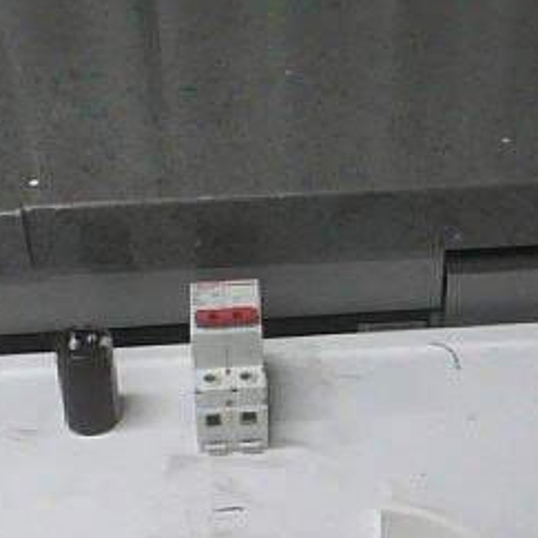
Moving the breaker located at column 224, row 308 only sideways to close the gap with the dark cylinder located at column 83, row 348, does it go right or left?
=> Left.
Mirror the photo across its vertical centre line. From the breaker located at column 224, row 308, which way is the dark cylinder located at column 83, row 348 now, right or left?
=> Right.
